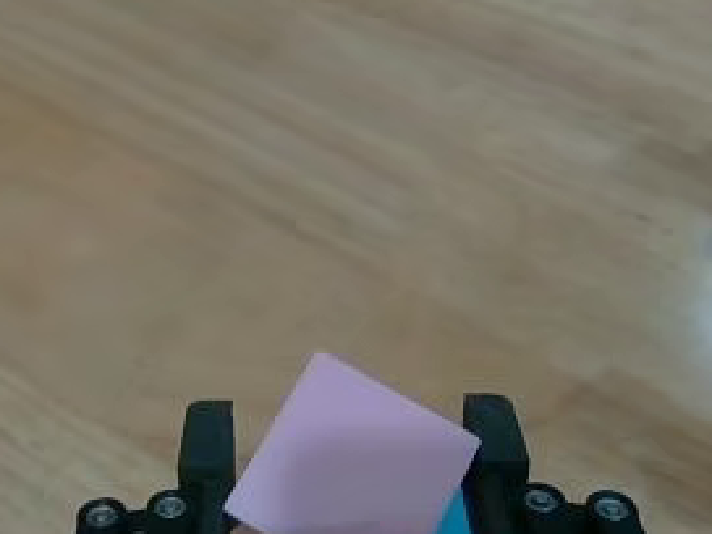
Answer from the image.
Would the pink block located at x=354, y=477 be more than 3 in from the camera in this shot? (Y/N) Y
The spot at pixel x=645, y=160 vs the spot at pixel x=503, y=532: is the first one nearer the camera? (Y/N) N
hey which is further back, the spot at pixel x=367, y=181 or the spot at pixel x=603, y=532 spot at pixel x=367, y=181
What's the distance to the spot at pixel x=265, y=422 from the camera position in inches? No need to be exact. 11
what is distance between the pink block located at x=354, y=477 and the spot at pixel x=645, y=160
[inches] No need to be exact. 8
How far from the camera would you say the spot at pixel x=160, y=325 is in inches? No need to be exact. 12
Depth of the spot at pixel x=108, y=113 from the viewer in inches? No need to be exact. 13
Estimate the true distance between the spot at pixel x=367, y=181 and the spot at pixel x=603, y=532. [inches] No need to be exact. 7
